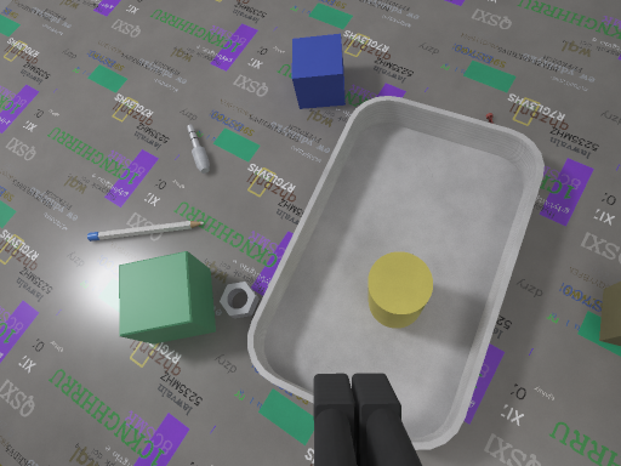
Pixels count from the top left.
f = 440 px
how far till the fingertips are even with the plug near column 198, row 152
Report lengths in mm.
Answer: about 279 mm
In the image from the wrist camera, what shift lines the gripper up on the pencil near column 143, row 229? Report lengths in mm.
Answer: 161 mm to the left, then 56 mm up
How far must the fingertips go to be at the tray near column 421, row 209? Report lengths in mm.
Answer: about 266 mm
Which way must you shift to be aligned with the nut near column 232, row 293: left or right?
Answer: left
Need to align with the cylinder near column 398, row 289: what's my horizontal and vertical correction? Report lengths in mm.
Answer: 44 mm to the right, then 17 mm up
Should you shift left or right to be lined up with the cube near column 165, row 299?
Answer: left
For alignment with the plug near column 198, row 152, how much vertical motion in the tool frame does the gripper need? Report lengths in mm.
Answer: 127 mm up
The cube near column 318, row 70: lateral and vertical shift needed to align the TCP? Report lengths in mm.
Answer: 7 mm to the left, then 193 mm up
